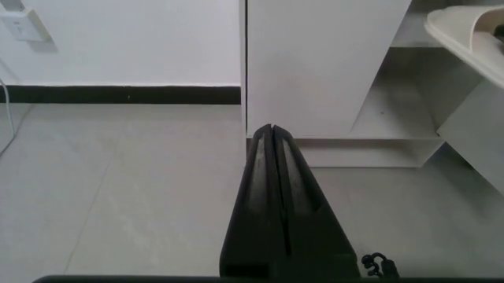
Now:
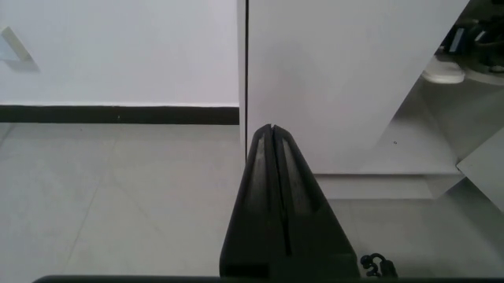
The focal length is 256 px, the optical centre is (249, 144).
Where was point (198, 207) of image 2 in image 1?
[204, 174]
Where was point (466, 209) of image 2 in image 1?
[449, 176]
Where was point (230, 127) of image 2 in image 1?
[232, 107]
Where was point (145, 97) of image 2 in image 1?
[154, 77]
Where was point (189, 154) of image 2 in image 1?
[194, 129]
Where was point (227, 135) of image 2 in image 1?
[230, 114]
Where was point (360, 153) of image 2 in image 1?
[348, 117]
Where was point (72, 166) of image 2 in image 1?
[88, 140]
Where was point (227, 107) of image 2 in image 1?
[229, 86]
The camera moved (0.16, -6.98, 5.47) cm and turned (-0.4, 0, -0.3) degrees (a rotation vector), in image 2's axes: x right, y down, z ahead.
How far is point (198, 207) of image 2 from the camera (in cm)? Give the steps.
Match in image 1: (204, 174)
Lens distortion: small
Corrected for the turn = (204, 174) rotated by (0.4, 0, 0.3) degrees = (204, 172)
Parallax in y = 172 - 207 = -35 px
Pixels from centre = 172 - 144 = 28 px
Depth = (focal length * move down - pixels from centre * move ahead) / parallax = (256 * (-6.98) - 28 * 5.47) / (-35) = (-1786.88 - 153.16) / (-35) = -1940.04 / (-35) = 55.4 cm
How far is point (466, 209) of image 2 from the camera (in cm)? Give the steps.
Match in image 1: (449, 176)
Lens distortion: too large to triangulate
Depth ~ 56.3 cm
